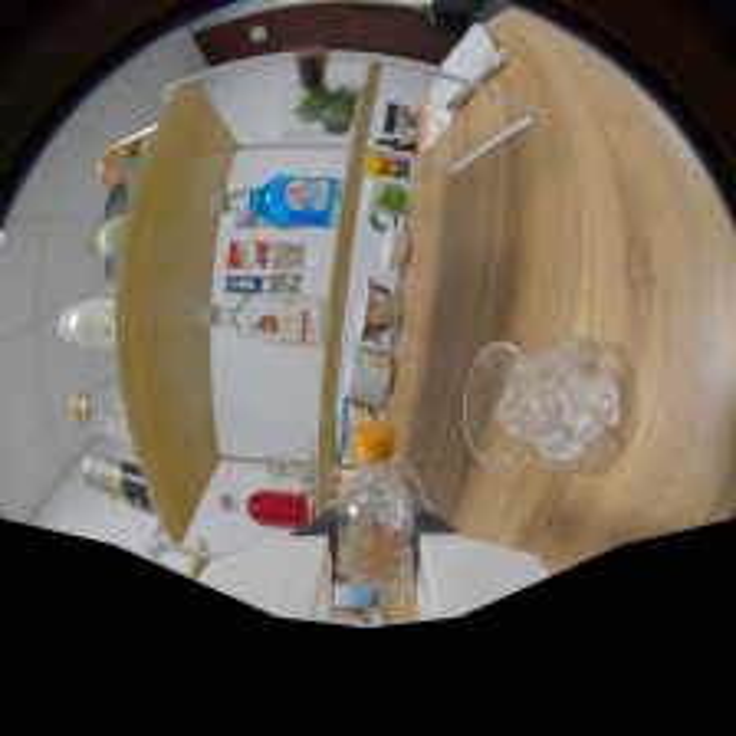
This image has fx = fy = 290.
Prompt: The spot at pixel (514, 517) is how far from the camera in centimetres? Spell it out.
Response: Twenty centimetres

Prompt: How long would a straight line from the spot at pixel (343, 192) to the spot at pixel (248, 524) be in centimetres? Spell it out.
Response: One hundred thirty-nine centimetres

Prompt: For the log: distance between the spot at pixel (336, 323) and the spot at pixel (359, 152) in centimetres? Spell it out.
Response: Twelve centimetres

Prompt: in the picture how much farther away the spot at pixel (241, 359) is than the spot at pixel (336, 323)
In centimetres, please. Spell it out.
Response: One hundred eighty-one centimetres

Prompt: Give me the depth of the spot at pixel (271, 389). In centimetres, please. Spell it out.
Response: Two hundred eight centimetres

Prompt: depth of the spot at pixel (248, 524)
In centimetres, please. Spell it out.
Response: One hundred twelve centimetres

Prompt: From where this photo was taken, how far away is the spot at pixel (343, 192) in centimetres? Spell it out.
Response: Fifteen centimetres

